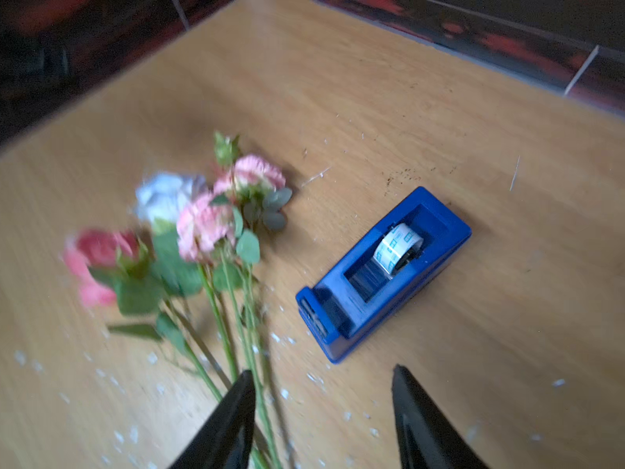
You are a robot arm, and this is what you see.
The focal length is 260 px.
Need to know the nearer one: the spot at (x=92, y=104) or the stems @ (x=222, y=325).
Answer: the stems @ (x=222, y=325)
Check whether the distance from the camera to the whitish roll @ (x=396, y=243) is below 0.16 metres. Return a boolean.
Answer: false
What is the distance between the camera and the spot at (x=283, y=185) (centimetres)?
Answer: roughly 30.0 centimetres
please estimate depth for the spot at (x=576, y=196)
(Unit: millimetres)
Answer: roughly 274 millimetres
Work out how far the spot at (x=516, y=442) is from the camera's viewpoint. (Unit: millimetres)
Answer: roughly 198 millimetres
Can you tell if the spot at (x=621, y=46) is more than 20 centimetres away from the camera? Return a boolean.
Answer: true
